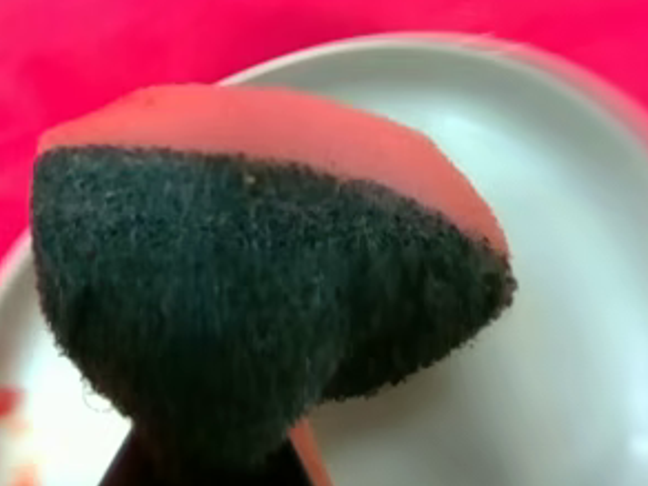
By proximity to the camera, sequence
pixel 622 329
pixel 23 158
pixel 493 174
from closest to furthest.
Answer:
pixel 23 158 < pixel 493 174 < pixel 622 329

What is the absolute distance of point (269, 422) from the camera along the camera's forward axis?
0.073 metres

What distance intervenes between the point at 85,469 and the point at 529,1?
140 millimetres

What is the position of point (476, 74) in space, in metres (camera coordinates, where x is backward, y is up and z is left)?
(-0.165, 0.038, -0.033)

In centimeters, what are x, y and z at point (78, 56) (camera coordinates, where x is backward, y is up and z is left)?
(-12.7, 3.4, 4.5)

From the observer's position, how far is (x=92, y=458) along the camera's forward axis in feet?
0.459

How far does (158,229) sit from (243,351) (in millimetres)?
14

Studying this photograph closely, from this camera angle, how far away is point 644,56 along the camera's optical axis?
0.616 feet

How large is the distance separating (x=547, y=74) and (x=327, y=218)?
12.1 cm

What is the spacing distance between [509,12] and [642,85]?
0.044 metres

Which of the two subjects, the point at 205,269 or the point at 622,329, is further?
the point at 622,329

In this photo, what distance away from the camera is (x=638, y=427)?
20.5 centimetres

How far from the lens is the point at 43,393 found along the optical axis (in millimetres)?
134

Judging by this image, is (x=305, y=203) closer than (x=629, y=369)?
Yes

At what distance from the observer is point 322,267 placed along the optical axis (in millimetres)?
70

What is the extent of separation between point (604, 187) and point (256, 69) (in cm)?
9.5

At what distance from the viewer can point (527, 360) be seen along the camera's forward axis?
0.605 feet

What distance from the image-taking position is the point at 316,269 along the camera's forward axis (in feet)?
0.230

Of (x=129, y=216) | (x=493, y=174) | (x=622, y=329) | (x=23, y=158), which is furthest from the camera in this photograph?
(x=622, y=329)

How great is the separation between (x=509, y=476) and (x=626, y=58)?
0.106 m

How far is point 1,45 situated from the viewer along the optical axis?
12.0cm

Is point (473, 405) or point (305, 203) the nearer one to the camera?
point (305, 203)

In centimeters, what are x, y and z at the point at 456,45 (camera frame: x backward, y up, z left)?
(-16.1, 4.3, -2.8)
